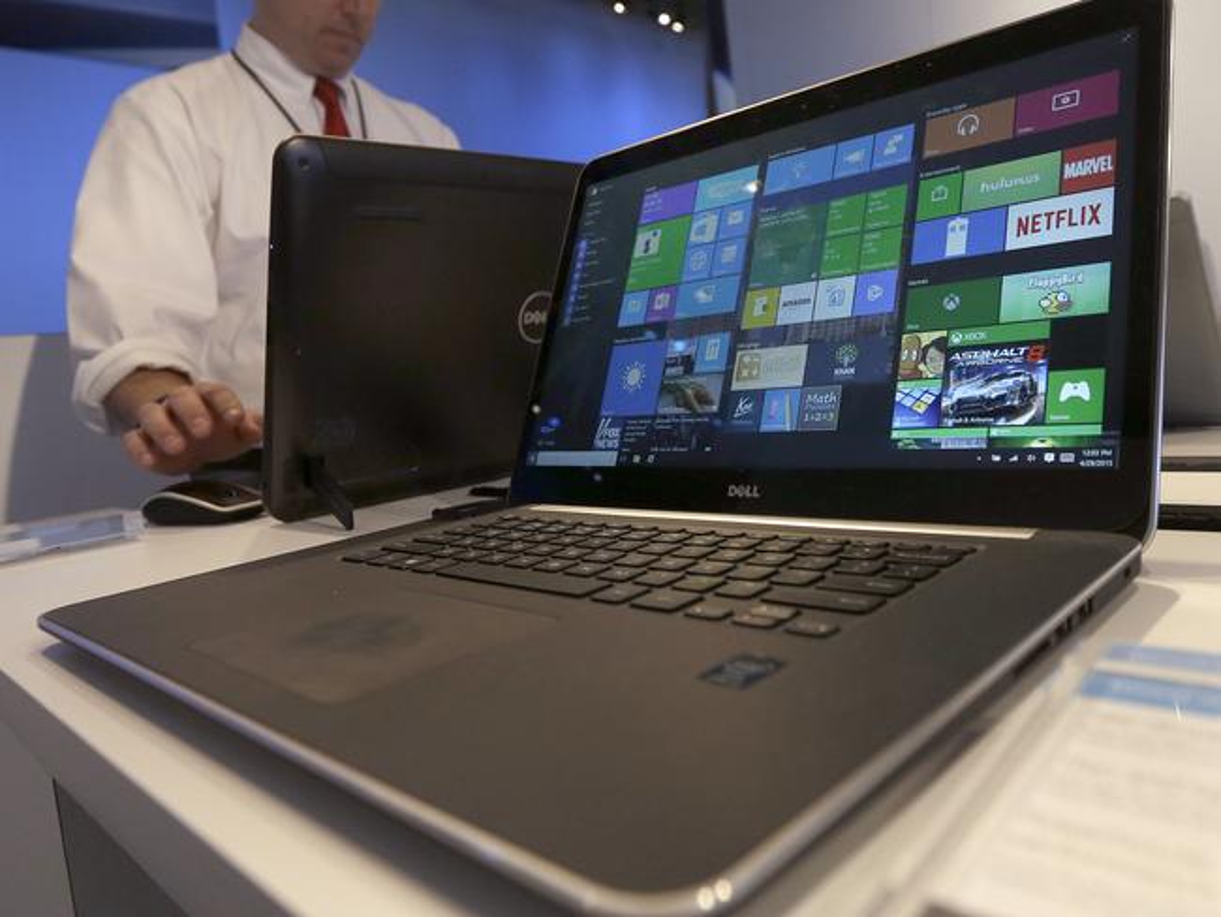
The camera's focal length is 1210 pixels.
<question>What's the camera's distance to the black tablet device? Report lengths in centimeters. Roughly is fine. Leave out the unit.</question>
<answer>87</answer>
<question>How much distance separates the camera from the black mouse? Report lengths in centimeters. Roughly is fine. Leave out the unit.</question>
<answer>91</answer>
<question>So how far away from us is the laptop keyboard in this picture? Report lengths in centimeters. Roughly is fine. Leave out the unit.</question>
<answer>54</answer>
